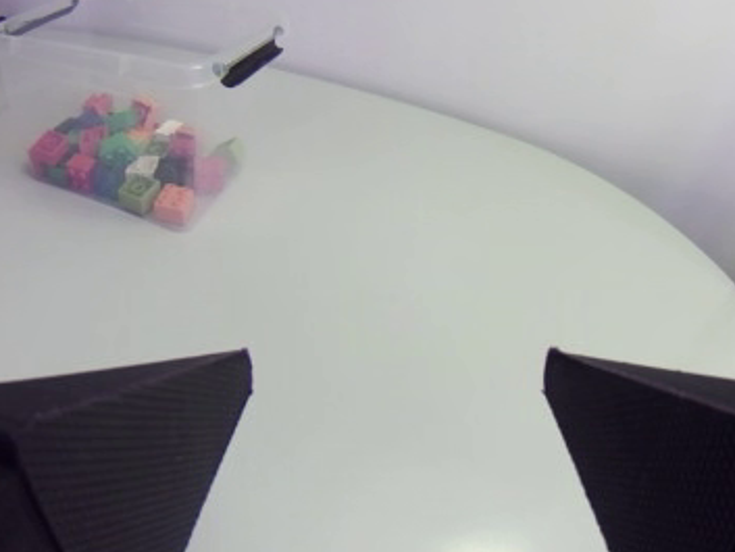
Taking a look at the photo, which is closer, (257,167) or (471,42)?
(257,167)

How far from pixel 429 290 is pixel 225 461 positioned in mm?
243

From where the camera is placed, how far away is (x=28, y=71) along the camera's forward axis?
1.046 ft

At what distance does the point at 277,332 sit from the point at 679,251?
0.585m

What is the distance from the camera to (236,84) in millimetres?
337

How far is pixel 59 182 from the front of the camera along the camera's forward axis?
0.425m

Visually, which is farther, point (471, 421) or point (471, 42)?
point (471, 42)

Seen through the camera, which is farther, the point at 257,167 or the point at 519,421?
the point at 257,167

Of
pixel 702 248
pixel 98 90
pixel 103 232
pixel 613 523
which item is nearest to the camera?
pixel 613 523

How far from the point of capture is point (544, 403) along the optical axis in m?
0.373

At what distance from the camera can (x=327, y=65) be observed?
72.6cm

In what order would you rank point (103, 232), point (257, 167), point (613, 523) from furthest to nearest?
1. point (257, 167)
2. point (103, 232)
3. point (613, 523)

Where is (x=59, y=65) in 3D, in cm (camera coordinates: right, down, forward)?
(-25.5, -16.2, 29.7)

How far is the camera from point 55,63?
29.5cm

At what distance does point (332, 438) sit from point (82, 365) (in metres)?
0.197

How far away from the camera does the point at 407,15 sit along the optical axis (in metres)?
0.643

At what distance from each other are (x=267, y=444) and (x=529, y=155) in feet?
1.915

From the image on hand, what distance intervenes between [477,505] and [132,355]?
0.905 ft

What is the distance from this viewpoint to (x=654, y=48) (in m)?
0.574

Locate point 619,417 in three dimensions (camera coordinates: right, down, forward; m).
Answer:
(0.043, 0.025, 0.071)

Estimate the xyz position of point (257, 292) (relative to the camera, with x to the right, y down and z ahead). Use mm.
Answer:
(-95, 15, 400)

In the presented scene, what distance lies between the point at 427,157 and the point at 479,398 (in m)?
0.358

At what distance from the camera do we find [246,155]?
53.7cm
